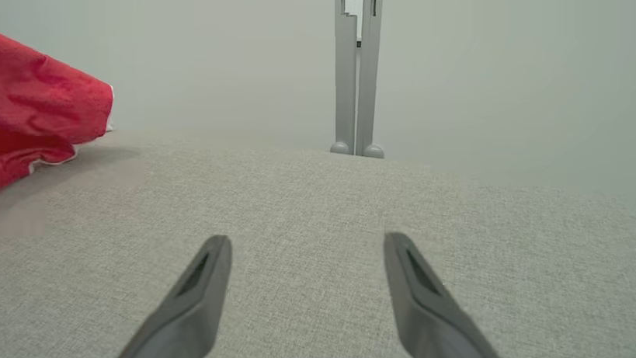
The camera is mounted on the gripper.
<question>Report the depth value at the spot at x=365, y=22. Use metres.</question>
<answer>0.673 metres</answer>
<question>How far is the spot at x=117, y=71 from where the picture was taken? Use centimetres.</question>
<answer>86.5 centimetres</answer>
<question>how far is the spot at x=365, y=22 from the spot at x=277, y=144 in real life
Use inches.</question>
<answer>11.5 inches</answer>
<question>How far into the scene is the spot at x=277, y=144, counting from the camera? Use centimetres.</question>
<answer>82.5 centimetres</answer>
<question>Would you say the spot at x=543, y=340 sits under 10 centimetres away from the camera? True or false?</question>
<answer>false</answer>
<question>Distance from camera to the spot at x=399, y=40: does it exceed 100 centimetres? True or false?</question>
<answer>false</answer>
